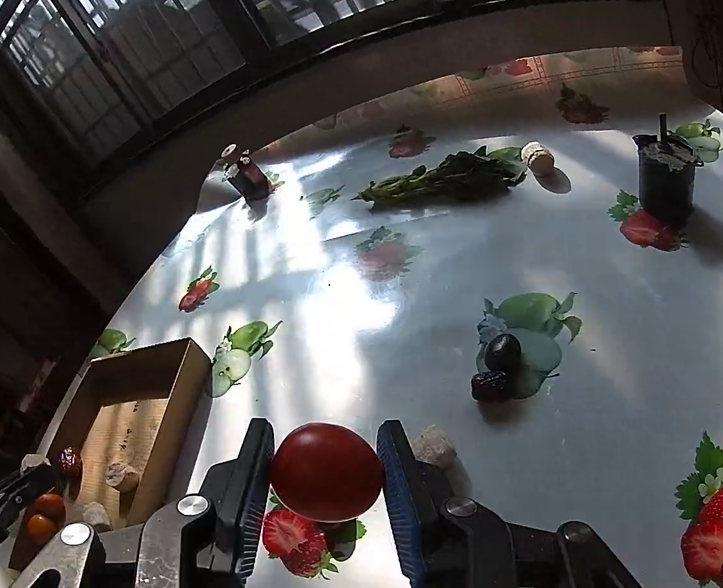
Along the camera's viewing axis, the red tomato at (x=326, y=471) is 3.8 inches out.
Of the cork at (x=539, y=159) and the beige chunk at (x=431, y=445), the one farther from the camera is the cork.
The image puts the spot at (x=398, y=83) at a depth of 44.1 inches.
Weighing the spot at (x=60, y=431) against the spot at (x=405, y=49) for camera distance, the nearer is the spot at (x=60, y=431).
